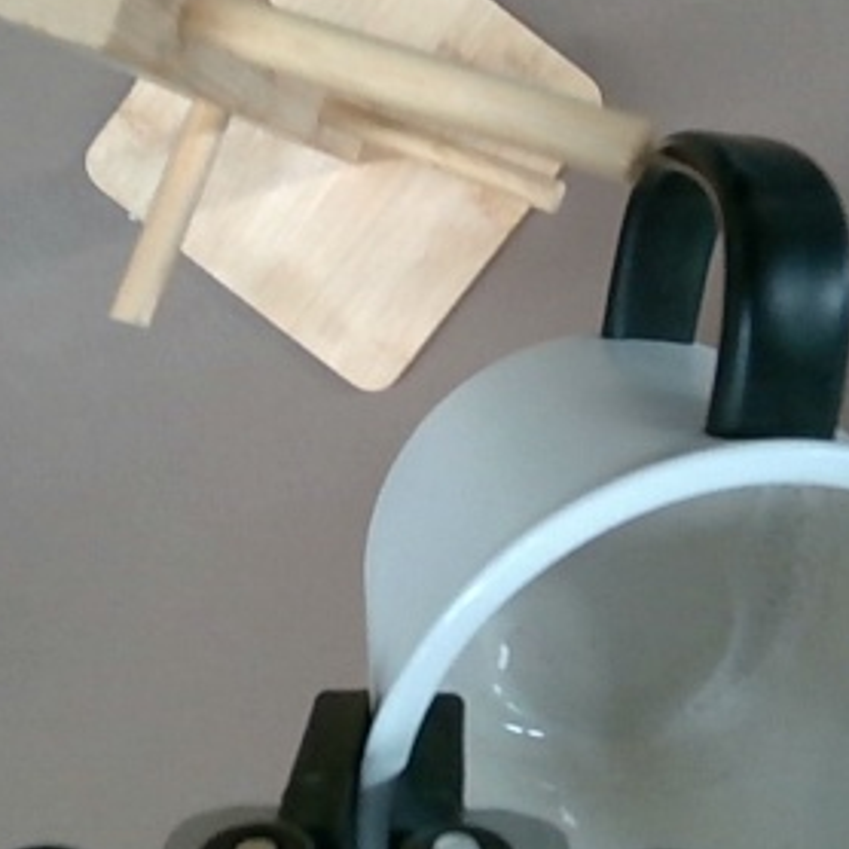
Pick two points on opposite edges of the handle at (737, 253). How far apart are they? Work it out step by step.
Physical size ≈ 3.7 cm
Endpoints: (712, 435), (754, 139)
Apparent size = √((754 - 712)² + (435 - 139)²) = 299 px
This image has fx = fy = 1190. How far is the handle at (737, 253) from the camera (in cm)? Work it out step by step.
Distance = focal length · physical size / apparent size = 1190 · 3.7 / 299 = 14.7 cm
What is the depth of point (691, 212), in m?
0.172
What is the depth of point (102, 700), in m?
0.530
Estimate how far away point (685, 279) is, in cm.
18.1
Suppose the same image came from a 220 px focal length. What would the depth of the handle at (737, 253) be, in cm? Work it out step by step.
Distance = focal length · physical size / apparent size = 220 · 3.7 / 299 = 2.7 cm
